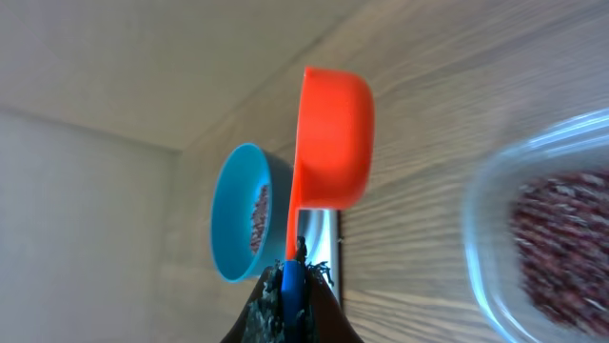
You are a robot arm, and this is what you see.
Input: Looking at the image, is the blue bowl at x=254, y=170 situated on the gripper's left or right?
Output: left
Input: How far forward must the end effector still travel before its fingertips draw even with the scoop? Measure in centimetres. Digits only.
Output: 2.6
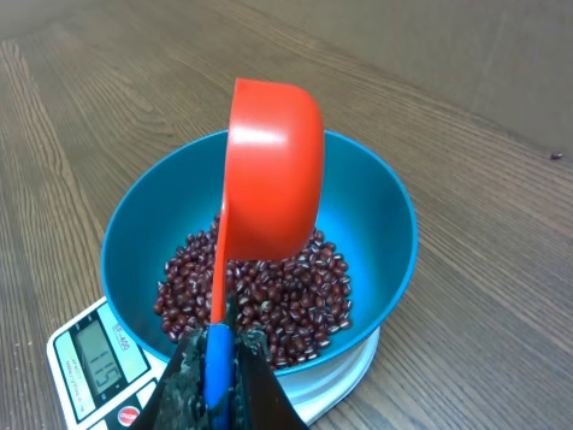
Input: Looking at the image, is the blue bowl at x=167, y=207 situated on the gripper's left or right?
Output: left
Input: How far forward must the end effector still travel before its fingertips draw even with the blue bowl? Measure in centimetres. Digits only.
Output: 17.6
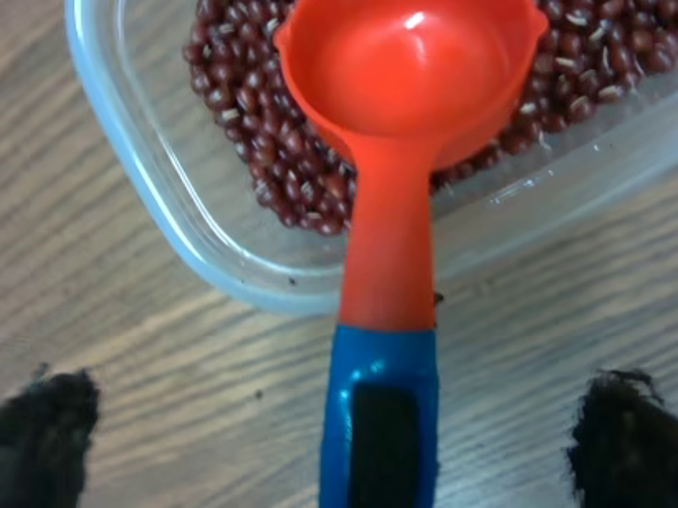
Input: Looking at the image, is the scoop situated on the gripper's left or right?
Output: right
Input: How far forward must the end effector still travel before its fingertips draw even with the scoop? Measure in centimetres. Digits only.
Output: 9.5
